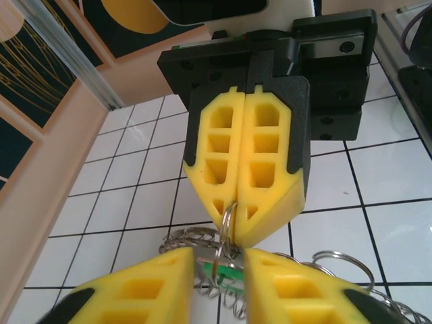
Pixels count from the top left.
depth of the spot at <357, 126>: 0.146 meters
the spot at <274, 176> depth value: 0.104 meters
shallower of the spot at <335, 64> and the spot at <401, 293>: the spot at <335, 64>
